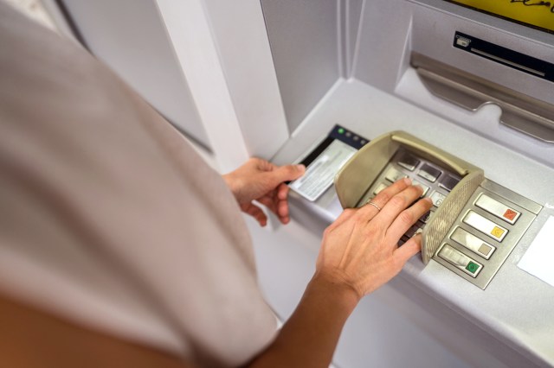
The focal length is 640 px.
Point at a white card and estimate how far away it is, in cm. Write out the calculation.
Location: (323, 170)
Endpoints: (300, 194), (347, 144)
Apparent size = √((347 − 300)² + (194 − 144)²) = 69 px
Real size ≈ 7.5 cm
Depth = focal length × real size / apparent size = 640 × 7.5 / 69 = 69.6 cm
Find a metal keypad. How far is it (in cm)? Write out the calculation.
Location: (473, 220)
Endpoints: (387, 165), (512, 248)
Apparent size = √((512 − 387)² + (248 − 165)²) = 150 px
Real size ≈ 14.3 cm
Depth = focal length × real size / apparent size = 640 × 14.3 / 150 = 61.0 cm
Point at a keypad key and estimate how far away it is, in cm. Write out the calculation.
Location: (498, 208)
Endpoints: (477, 199), (518, 218)
Apparent size = √((518 − 477)² + (218 − 199)²) = 45 px
Real size ≈ 4.4 cm
Depth = focal length × real size / apparent size = 640 × 4.4 / 45 = 62.6 cm
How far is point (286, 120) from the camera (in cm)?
71.6
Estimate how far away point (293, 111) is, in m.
0.721
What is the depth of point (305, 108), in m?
0.737
